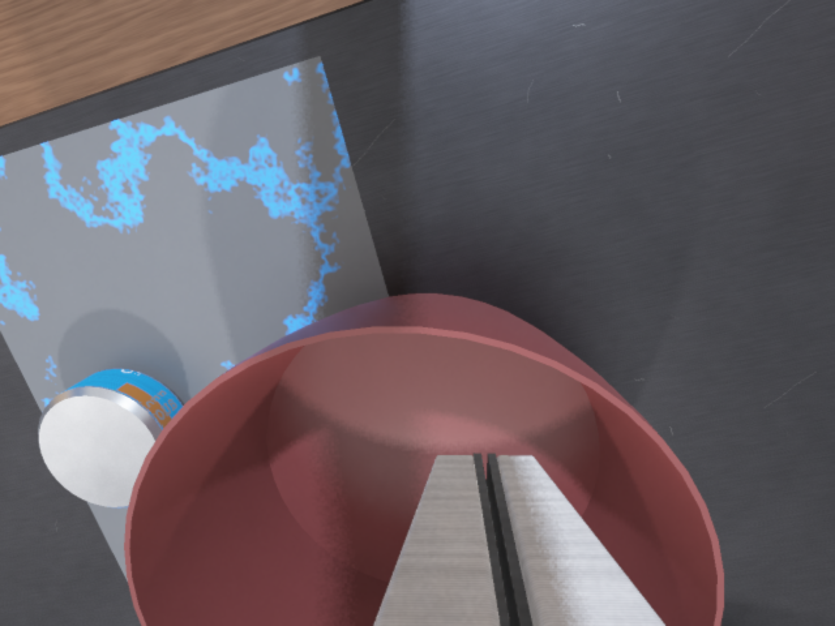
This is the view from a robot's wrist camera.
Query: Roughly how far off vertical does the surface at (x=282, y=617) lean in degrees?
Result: 10
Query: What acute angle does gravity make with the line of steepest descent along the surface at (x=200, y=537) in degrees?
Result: 9
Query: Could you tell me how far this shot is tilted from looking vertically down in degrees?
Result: 18
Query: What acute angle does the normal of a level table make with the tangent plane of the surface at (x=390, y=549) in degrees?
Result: 90
